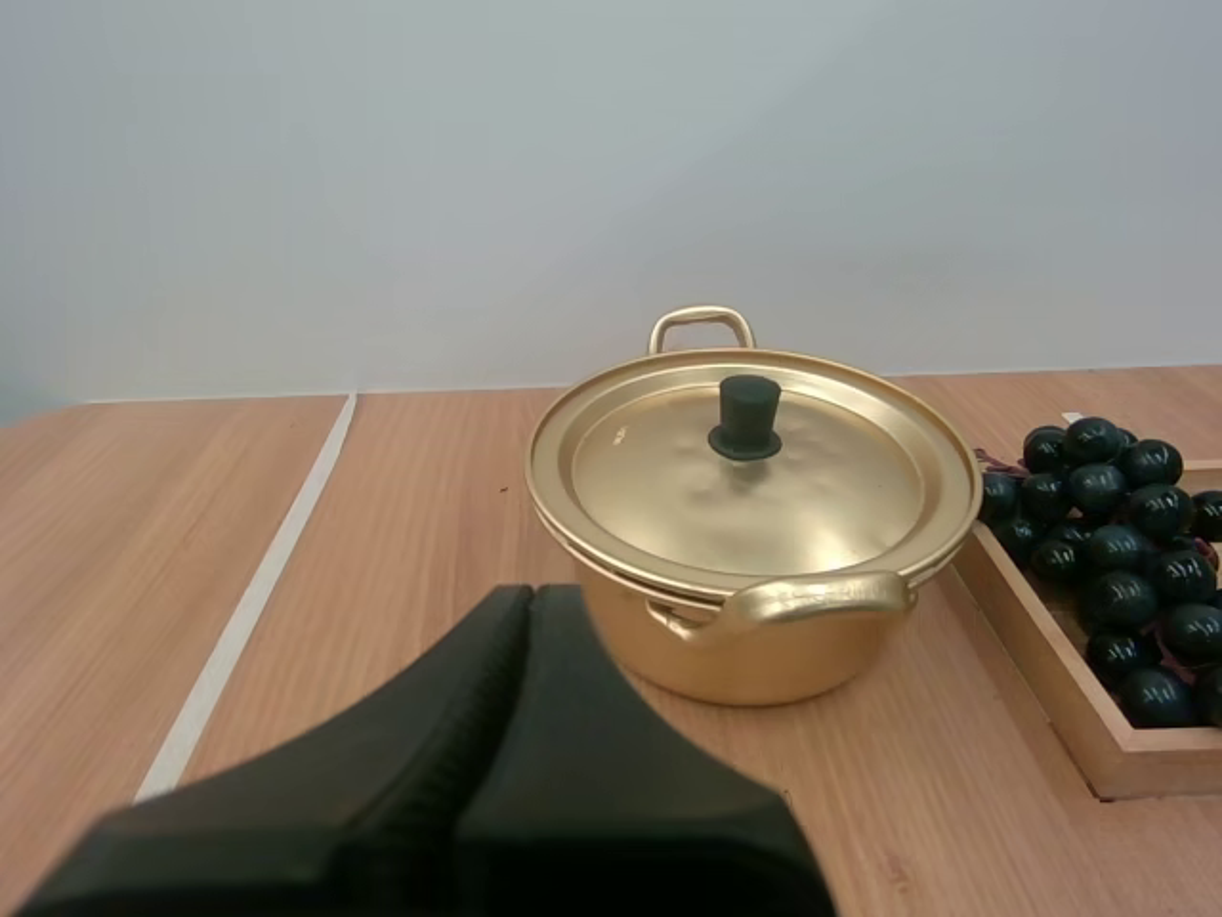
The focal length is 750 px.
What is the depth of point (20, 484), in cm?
41.3
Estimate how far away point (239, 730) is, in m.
0.271
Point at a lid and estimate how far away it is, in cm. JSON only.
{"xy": [707, 472], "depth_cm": 27.5}
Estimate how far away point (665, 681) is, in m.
0.273
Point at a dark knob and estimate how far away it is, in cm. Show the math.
Pixel: (745, 438)
Opposite edges: (744, 375), (744, 459)
Span in pixels = 459 - 375 = 84 px
True span ≈ 3.1 cm
Depth = focal length · true span / span in pixels = 750 · 3.1 / 84 = 27.7 cm
